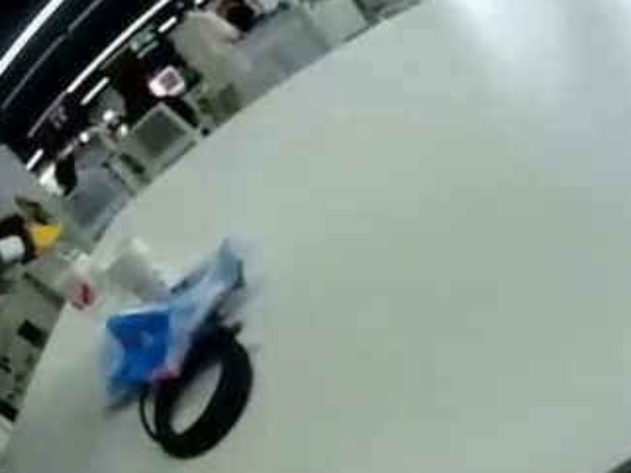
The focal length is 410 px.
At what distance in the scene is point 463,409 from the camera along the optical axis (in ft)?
0.58

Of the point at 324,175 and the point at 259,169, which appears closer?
the point at 324,175

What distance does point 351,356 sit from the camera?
246 millimetres

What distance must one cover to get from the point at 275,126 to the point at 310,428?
2.112 ft

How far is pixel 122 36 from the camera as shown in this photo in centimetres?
496.6

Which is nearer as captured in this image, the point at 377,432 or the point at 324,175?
the point at 377,432

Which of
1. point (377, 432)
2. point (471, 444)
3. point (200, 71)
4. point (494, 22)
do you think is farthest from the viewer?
point (200, 71)

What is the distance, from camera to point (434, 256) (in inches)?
10.67

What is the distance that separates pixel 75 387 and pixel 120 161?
3.12m

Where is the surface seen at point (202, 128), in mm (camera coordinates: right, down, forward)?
(-788, -795, 2844)

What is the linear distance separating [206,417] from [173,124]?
272.8 cm

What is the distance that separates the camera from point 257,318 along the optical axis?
13.17 inches

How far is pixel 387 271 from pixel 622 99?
266 millimetres

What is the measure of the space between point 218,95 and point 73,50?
142.93 inches

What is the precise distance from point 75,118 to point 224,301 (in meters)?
3.64

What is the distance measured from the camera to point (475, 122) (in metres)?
0.37

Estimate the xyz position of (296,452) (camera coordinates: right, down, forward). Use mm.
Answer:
(-10, 121, 212)

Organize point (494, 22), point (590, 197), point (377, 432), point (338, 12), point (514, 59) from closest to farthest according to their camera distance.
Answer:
1. point (377, 432)
2. point (590, 197)
3. point (514, 59)
4. point (494, 22)
5. point (338, 12)

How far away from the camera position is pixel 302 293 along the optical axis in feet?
1.06

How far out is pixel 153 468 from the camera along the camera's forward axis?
26.6 centimetres

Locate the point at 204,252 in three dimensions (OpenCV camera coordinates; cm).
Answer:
(-13.9, 1.7, 51.4)

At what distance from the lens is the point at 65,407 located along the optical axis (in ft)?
1.48

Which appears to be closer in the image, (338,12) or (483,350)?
(483,350)
